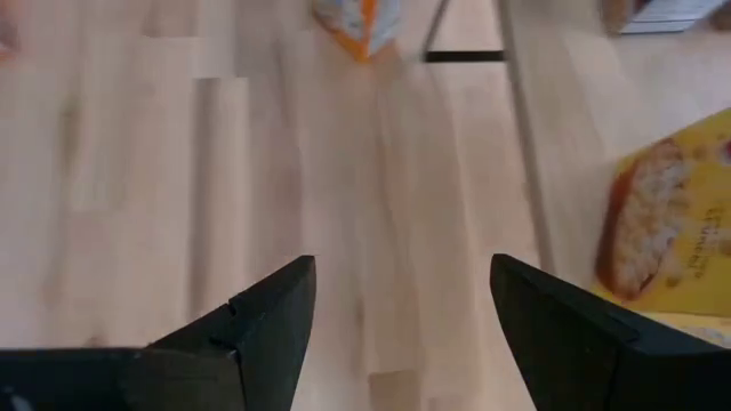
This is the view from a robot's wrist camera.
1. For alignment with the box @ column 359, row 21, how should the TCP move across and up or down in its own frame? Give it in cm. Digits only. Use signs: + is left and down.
+2.1, -9.0
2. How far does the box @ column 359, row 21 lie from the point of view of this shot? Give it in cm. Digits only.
28.9
